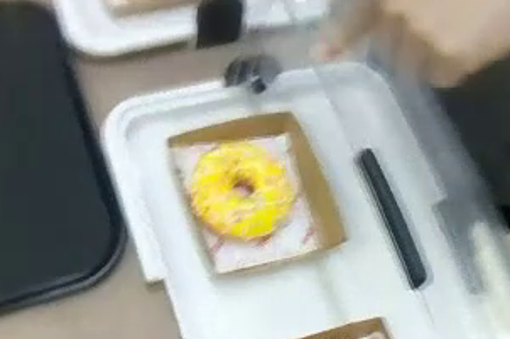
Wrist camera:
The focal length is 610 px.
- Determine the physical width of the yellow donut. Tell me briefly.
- Best guess: 3.6 inches.
